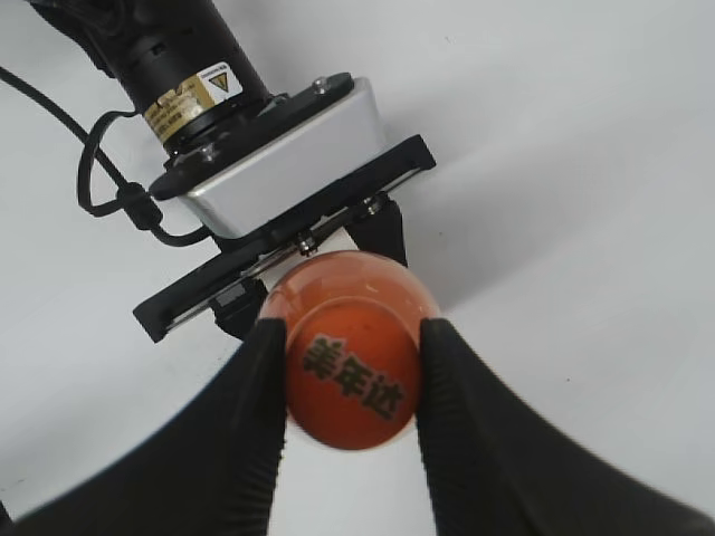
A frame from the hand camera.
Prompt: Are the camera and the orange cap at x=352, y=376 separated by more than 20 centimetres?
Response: no

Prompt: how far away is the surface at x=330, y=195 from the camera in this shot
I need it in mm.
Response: 292 millimetres

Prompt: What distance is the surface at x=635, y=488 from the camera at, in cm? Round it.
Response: 6 centimetres

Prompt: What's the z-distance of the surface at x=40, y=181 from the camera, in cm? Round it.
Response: 39 centimetres

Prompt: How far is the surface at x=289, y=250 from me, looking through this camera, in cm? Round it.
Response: 30 centimetres

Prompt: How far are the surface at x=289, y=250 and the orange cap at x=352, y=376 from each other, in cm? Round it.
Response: 20 centimetres

